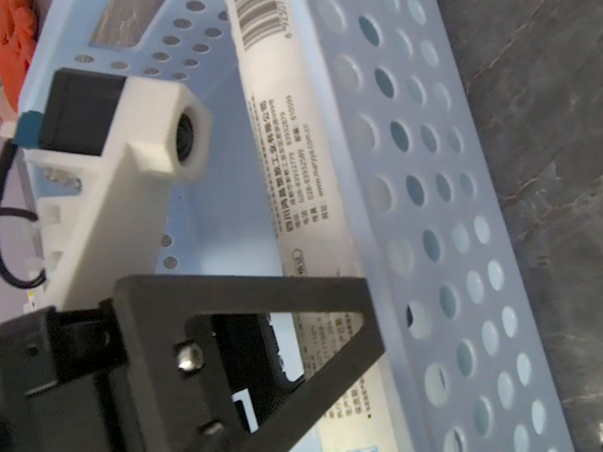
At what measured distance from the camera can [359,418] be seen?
0.393 feet

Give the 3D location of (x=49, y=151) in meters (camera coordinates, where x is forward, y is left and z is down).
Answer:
(0.150, 0.072, -0.021)

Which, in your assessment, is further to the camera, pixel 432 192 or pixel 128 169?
pixel 128 169

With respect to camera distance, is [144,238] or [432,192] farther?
[144,238]

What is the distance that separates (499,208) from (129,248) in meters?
0.125

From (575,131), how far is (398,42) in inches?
2.52

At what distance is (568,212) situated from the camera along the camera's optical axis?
0.124 metres

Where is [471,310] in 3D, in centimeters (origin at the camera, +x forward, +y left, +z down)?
(11.7, -5.1, 2.4)

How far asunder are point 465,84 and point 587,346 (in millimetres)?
99

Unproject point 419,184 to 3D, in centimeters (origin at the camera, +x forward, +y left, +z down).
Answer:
(11.8, -3.5, -1.1)

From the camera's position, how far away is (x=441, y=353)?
10.4 cm

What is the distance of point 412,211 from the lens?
11.3 cm

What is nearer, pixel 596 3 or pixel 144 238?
pixel 596 3

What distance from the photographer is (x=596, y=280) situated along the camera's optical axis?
0.119 metres

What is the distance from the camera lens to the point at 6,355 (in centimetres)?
12.8

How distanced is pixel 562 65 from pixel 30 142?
16.9cm

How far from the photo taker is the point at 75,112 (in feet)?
0.485

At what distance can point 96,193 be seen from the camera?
0.465ft

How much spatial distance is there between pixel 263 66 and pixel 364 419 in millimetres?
107

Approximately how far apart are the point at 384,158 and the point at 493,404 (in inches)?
2.86

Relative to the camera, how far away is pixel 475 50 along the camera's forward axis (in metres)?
0.145
